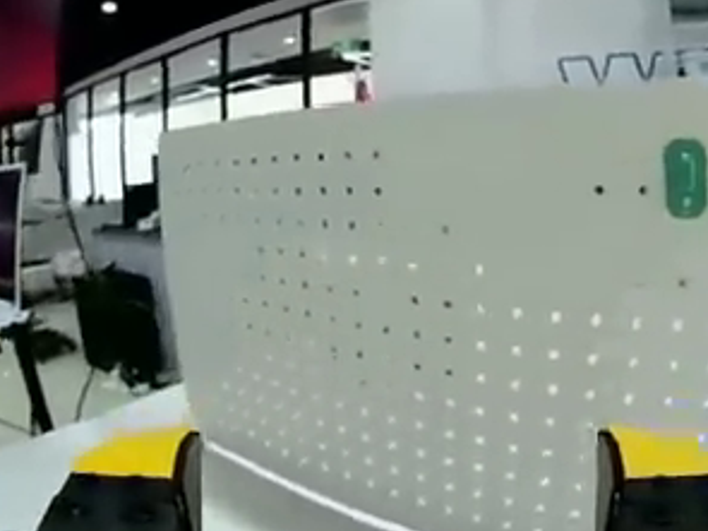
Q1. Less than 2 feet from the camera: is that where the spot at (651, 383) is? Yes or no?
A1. Yes

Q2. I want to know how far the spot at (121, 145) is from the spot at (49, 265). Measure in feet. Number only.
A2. 7.6

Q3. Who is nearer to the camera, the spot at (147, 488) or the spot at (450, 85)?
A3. spot at (147, 488)

